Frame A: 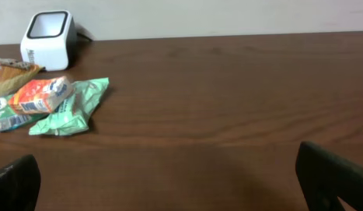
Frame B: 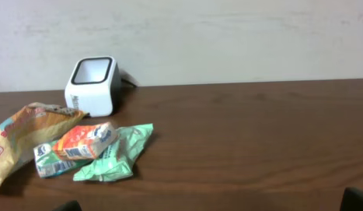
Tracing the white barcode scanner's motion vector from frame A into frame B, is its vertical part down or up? down
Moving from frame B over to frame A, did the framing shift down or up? down
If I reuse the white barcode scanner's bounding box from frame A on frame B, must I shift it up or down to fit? down
